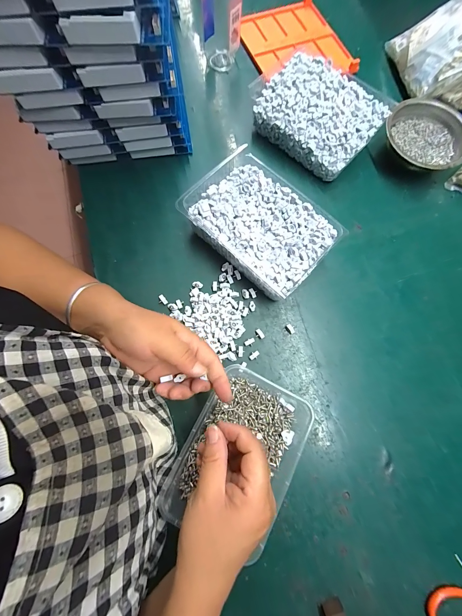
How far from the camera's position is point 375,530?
10.71 inches

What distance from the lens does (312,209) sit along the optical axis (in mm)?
313

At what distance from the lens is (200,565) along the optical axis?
164 mm

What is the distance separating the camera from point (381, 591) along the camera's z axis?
260mm

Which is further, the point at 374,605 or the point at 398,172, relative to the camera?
the point at 398,172

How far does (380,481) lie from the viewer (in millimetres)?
283

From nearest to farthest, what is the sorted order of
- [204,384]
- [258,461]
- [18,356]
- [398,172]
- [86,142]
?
[18,356] → [258,461] → [204,384] → [86,142] → [398,172]

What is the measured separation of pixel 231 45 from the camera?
1.302ft

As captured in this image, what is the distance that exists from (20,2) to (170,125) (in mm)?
159

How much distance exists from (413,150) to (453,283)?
8.50 inches

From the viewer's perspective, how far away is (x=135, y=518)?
17.7cm

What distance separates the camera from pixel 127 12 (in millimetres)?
216

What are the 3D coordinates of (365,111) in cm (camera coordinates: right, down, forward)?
(19.2, -28.2, 34.5)

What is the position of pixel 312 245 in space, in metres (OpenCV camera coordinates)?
(0.104, -0.080, 0.308)

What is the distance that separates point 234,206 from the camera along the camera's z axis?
0.31 metres

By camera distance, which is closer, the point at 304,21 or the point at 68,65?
the point at 68,65

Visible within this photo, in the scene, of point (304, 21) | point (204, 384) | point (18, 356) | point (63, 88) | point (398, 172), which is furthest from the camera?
point (304, 21)

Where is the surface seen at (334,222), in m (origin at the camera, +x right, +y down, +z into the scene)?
(0.132, -0.110, 0.308)

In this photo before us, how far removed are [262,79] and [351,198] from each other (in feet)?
0.71

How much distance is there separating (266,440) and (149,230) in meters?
0.32

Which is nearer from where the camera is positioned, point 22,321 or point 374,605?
point 22,321

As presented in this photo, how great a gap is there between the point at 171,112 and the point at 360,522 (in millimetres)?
546

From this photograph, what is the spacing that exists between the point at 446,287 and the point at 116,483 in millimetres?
446
